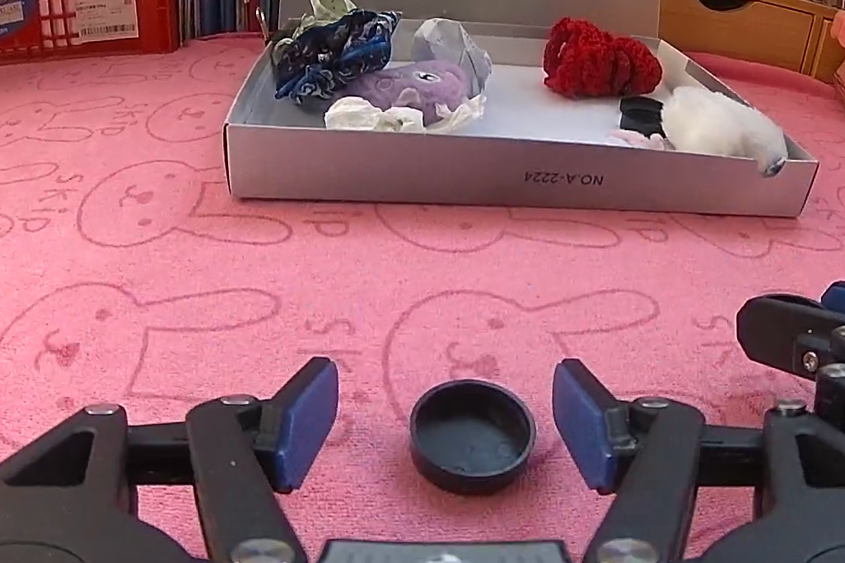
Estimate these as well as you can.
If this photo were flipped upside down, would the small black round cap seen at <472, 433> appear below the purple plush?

no

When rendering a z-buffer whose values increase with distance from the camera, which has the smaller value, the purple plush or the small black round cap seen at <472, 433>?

the small black round cap

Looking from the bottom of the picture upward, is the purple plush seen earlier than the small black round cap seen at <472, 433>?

no

